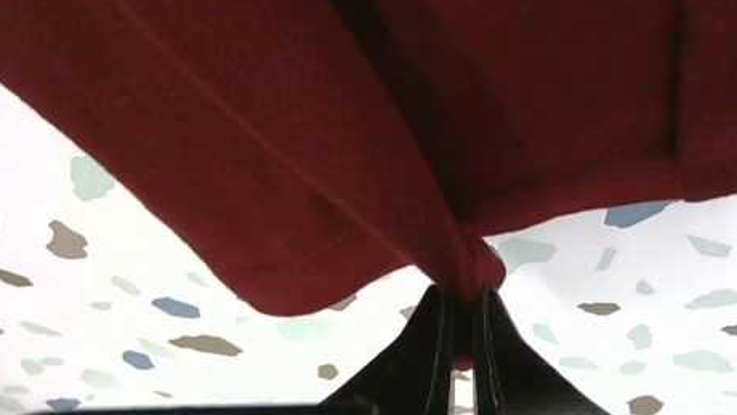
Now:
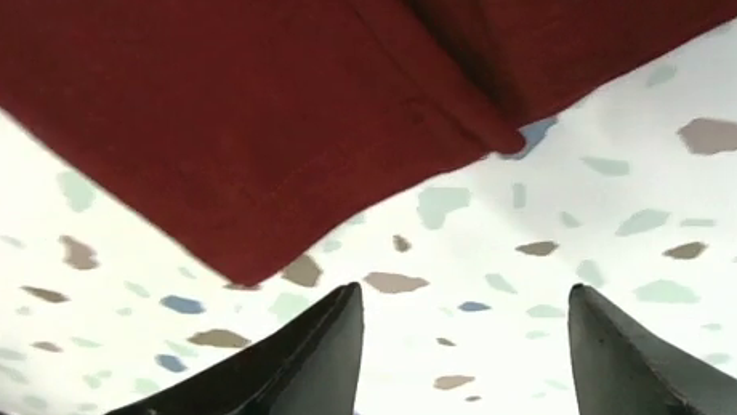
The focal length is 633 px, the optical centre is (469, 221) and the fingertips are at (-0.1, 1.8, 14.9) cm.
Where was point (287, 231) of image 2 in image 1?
[332, 281]
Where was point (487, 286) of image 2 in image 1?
[532, 334]
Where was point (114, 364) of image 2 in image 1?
[68, 353]
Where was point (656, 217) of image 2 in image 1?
[731, 297]
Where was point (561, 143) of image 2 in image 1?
[675, 219]
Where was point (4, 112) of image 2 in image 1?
[32, 105]
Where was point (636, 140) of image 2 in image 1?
out of view
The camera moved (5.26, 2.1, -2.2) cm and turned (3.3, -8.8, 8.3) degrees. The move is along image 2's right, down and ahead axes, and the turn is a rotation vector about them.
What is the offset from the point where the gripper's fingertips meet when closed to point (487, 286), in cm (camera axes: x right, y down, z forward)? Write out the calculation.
In image 1: (532, 334)
Lens distortion: small
Without the rotation = (532, 334) rotated by (-3.3, 8.8, -8.3) degrees = (653, 358)
Disparity in x = 653 − 487 = 166 px
Pixels from centre = 653 − 469 = 184 px
Depth = (focal length × move right − pixels from centre × move ahead) ÷ disparity = (633 × 5.26 − 184 × (-2.2)) ÷ 166 = (3329.58 − (-404.8)) ÷ 166 = 3734.38 ÷ 166 = 22.5 cm
Right of the camera = (x − centre x) × depth ÷ focal length = (487 − 469) × 22.5 ÷ 633 = 0.6 cm
Down from the camera = (y − centre y) × depth ÷ focal length = (286 − 221) × 22.5 ÷ 633 = 2.3 cm
Offset = (right, down, depth) − fingertips = (0.6, 2.3, 22.5) − (-0.1, 1.8, 14.9) = (0.7, 0.5, 7.6) cm
Between the fingers? no
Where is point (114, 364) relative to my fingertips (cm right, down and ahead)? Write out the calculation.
In image 1: (68, 353)
Lens distortion: small
Without the rotation = (68, 353) rotated by (-3.3, 8.8, -8.3) degrees = (211, 426)
Disparity in x = 211 − 114 = 97 px
Pixels from centre = 211 − 469 = -258 px
Depth = (focal length × move right − pixels from centre × move ahead) ÷ disparity = (633 × 5.26 − (-258) × (-2.2)) ÷ 97 = (3329.58 − 567.6) ÷ 97 = 2761.98 ÷ 97 = 28.5 cm
Right of the camera ≈ -16.2 cm
Down from the camera ≈ 6.5 cm
Offset = (right, down, depth) − fingertips = (-16.2, 6.5, 28.5) − (-0.1, 1.8, 14.9) = (-16.1, 4.7, 13.6) cm
Between the fingers? no
